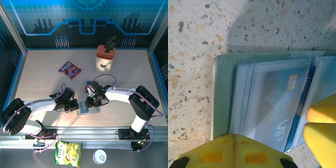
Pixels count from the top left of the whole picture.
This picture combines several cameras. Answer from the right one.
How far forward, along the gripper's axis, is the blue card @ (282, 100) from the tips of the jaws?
1.0 inches.
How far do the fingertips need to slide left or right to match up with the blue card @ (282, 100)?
Right 1.4 inches.
